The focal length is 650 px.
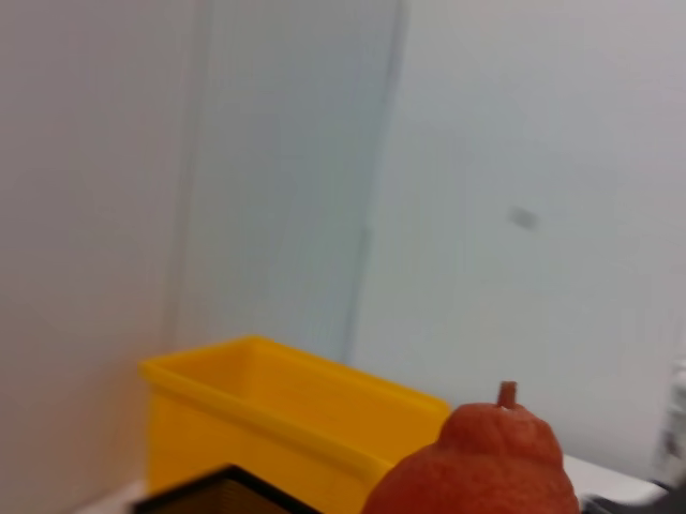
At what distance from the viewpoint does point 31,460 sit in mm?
441

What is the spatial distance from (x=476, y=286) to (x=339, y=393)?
376 millimetres

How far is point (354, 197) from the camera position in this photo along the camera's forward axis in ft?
2.758

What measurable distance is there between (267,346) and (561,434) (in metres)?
0.457

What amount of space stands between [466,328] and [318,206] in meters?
0.274

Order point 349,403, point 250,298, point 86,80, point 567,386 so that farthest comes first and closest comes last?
point 567,386, point 250,298, point 349,403, point 86,80

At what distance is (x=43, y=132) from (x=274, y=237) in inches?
11.92

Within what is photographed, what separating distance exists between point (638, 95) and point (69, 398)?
2.270ft

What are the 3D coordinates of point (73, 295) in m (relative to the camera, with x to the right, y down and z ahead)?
(-0.177, 0.024, 0.444)

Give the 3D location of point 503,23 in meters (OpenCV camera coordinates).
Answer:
(0.208, -0.295, 0.819)

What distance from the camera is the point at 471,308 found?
866 mm

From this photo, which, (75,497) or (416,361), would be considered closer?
(75,497)

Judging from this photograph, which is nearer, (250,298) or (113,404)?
(113,404)

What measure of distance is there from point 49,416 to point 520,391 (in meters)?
0.595

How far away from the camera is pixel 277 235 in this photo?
676 millimetres

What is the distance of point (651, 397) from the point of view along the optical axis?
796 mm

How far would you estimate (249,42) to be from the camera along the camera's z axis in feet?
1.865

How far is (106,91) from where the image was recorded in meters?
0.436

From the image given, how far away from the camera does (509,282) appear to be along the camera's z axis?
0.846 meters

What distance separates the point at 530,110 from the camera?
0.818 metres

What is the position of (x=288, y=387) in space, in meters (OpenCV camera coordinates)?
(-0.040, 0.110, 0.562)

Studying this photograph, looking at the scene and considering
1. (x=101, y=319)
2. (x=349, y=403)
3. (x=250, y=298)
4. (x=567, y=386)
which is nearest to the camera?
(x=101, y=319)
